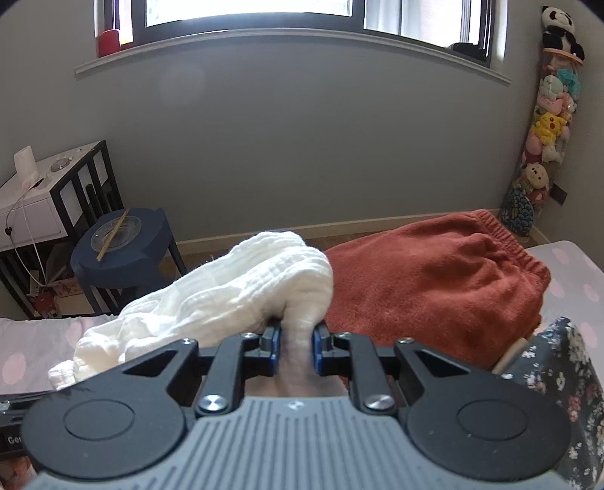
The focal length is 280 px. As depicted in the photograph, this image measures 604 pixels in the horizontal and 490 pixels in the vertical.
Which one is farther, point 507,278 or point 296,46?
point 296,46

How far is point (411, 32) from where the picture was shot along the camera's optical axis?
0.90 meters

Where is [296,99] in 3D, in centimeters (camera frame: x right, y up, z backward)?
(-0.9, 56.7, -92.8)

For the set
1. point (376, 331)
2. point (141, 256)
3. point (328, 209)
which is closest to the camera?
point (376, 331)

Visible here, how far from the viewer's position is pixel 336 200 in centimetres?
125.7

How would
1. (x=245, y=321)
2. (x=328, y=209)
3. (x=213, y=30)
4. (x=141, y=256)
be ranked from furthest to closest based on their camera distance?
(x=328, y=209) → (x=213, y=30) → (x=141, y=256) → (x=245, y=321)

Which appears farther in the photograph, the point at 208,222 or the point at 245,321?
the point at 208,222

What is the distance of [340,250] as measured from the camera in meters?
0.37

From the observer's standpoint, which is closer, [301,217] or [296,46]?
[296,46]

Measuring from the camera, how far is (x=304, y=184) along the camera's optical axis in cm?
117.1

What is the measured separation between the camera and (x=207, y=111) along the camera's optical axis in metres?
0.89

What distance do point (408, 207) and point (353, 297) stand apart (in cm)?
120.5

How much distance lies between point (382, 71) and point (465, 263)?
3.127 feet

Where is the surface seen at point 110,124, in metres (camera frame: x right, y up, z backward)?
(-0.705, 0.484, -0.802)

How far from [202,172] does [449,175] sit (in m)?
1.18

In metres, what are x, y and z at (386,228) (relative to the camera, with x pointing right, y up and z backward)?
(0.454, 0.133, -1.410)

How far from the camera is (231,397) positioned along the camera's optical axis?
59 millimetres

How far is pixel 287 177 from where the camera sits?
3.734 feet

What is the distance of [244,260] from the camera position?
138mm

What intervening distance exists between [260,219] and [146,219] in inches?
24.94

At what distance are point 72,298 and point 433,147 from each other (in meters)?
1.66

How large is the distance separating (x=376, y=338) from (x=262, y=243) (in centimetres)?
17.3

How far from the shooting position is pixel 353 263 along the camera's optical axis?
333 millimetres
